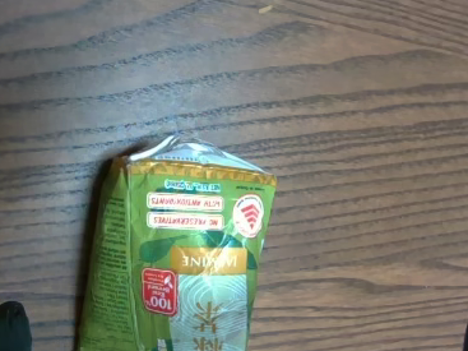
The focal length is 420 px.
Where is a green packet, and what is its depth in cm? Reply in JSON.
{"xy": [185, 203], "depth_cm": 13.1}
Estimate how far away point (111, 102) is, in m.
0.16
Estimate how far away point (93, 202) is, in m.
0.16
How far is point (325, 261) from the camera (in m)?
0.21
